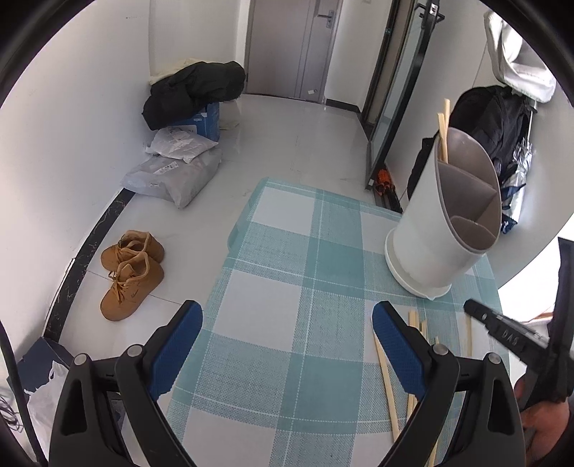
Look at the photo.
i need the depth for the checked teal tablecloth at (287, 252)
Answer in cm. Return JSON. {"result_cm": 25.3}
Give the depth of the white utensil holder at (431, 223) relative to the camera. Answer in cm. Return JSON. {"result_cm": 17.7}
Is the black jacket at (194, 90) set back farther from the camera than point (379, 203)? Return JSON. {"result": false}
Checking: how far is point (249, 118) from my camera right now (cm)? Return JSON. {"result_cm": 148.7}
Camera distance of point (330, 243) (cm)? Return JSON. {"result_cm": 27.1}
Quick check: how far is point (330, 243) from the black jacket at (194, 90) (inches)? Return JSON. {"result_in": 35.0}
